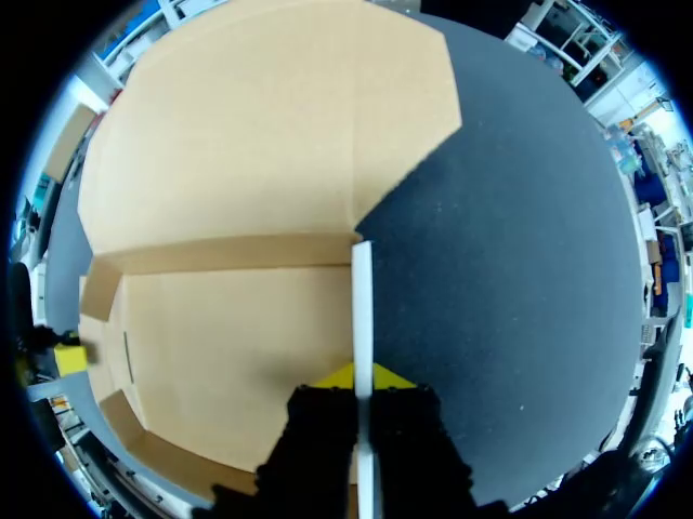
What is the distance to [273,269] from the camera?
0.354 feet

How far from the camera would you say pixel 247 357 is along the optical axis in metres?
0.102

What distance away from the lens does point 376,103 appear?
0.122 m

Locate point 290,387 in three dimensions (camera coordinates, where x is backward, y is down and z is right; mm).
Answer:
(-104, 57, -37)

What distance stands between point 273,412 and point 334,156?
147 millimetres

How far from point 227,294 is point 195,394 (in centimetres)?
7.0

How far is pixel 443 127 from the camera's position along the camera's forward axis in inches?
4.86

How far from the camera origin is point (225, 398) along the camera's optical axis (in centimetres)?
9.9

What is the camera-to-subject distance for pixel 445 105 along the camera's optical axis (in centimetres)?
12.6

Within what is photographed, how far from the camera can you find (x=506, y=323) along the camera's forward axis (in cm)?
11.6

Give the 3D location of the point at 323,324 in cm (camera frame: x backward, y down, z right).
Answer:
(-10.9, 2.3, -1.9)

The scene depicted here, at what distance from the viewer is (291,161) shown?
0.114 metres

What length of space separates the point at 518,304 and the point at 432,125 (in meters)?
0.129

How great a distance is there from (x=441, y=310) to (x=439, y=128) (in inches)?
4.70

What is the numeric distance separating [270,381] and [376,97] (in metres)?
0.191

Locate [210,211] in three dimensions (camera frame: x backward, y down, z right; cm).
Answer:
(-11.0, -4.0, -9.1)

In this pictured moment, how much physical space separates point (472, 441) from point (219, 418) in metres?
0.161

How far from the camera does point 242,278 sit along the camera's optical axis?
0.344 ft
